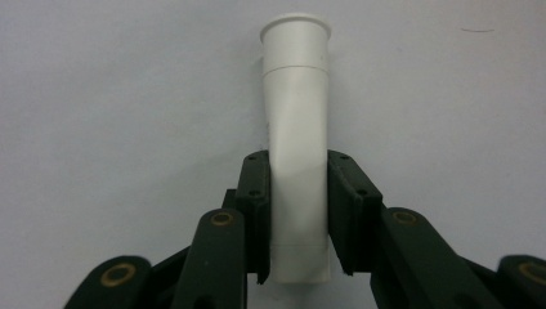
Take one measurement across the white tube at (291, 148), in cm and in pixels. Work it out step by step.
True span: about 1.7 cm
Edge pixels: (269, 148), (326, 148)
Span in pixels = 326 - 269 = 57 px
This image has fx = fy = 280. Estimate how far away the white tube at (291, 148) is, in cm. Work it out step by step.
Distance from the camera = focal length * true span / span in pixels = 280 * 1.7 / 57 = 8.4 cm
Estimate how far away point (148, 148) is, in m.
0.109
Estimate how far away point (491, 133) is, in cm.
11.5
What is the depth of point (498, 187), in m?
0.112
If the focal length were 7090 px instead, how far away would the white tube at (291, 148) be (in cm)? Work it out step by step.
Distance from the camera = focal length * true span / span in pixels = 7090 * 1.7 / 57 = 211.5 cm
